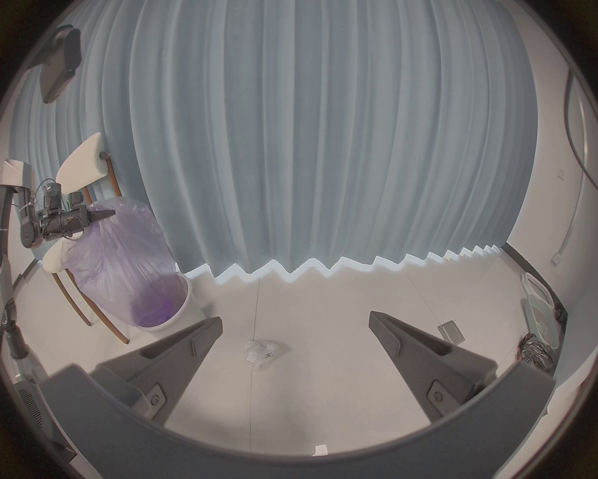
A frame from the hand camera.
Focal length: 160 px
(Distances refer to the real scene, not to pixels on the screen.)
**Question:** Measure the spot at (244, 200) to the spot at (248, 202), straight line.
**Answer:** 0.015 m

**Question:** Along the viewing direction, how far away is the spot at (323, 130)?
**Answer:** 0.473 m

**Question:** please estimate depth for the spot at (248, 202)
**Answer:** 0.583 m

